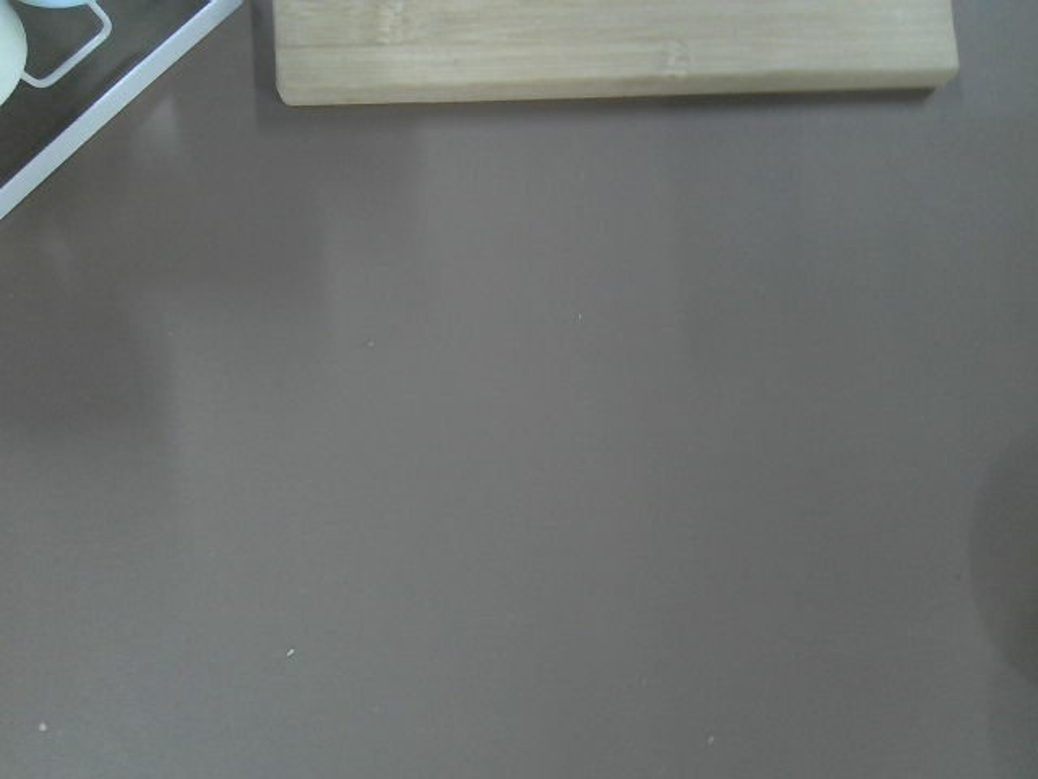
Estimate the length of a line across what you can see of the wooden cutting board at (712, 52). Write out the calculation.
Actual size ≈ 32.8 cm
Opposite edges: (274, 52), (957, 52)
Apparent size = 957 - 274 = 683 px
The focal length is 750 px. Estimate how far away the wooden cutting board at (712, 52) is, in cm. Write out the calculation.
Depth = focal length · actual size / apparent size = 750 · 32.8 / 683 = 36.0 cm
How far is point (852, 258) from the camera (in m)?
0.373
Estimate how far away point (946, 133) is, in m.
0.383
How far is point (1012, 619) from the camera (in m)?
0.365
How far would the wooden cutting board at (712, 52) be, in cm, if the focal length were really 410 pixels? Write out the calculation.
Depth = focal length · actual size / apparent size = 410 · 32.8 / 683 = 19.7 cm
